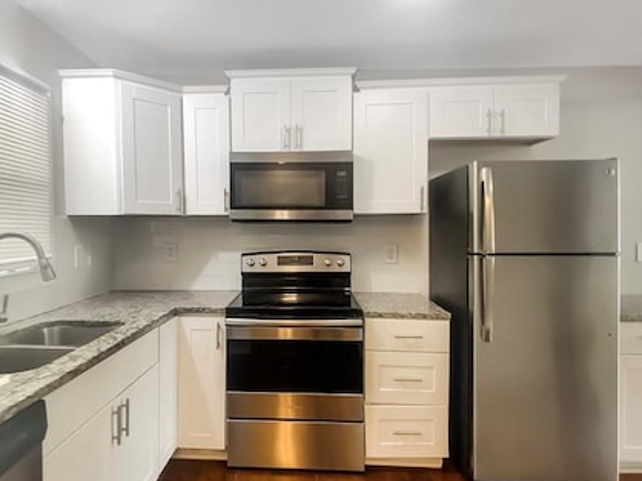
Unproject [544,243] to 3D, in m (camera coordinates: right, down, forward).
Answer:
(1.07, 0.03, 2.20)

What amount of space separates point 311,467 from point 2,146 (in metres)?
2.19

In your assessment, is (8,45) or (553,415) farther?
(553,415)

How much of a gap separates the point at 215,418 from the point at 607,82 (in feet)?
10.7

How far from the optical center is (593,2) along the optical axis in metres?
2.25

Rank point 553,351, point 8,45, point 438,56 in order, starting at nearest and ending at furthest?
point 8,45 → point 553,351 → point 438,56

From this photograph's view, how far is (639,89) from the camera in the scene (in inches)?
121

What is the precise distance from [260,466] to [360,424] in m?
0.59

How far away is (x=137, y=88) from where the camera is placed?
7.80 feet

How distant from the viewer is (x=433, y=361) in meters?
2.34

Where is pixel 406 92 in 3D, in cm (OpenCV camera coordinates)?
(49, -87, 267)

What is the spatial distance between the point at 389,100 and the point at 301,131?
0.56 metres

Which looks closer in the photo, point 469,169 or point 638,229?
point 469,169

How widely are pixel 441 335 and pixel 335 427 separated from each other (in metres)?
0.76

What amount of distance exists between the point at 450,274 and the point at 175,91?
197 cm

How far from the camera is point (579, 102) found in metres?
3.05

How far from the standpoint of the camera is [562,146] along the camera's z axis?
3.05m

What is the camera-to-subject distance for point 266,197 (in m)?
2.51

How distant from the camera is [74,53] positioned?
2376 millimetres

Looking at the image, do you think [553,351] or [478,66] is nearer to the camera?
[553,351]

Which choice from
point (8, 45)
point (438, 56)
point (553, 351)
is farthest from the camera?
point (438, 56)

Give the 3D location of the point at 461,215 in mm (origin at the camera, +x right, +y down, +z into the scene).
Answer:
(726, -120, 2359)

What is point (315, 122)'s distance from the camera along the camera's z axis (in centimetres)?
259
